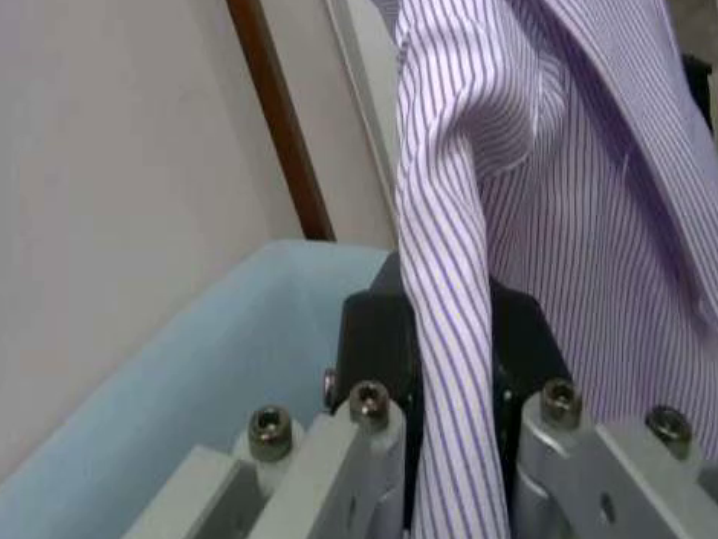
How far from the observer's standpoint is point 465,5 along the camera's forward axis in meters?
0.14

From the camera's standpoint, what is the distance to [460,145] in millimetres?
133

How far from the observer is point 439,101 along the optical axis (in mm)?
133

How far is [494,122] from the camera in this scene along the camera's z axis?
0.14 metres

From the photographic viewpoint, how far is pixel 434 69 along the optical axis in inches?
5.39

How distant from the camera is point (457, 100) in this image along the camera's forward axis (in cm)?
13.3

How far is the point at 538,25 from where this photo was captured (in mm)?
153

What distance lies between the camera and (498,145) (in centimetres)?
14.6
